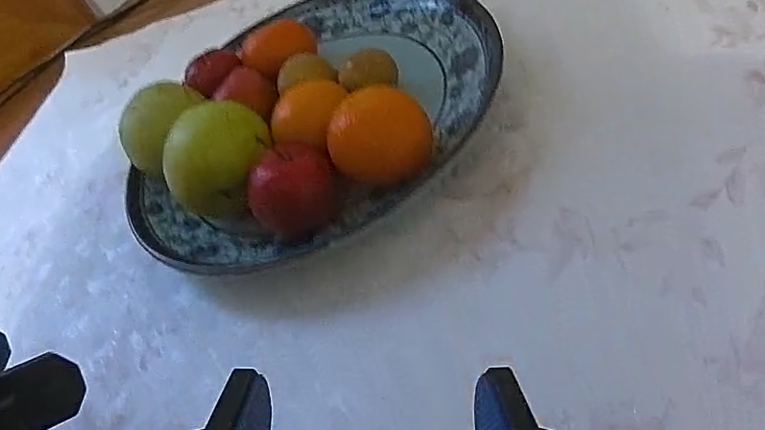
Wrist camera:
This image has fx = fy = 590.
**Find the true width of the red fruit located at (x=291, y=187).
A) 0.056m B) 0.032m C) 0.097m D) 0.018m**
B)

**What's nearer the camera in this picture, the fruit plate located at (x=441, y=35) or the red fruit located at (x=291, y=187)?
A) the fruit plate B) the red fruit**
B)

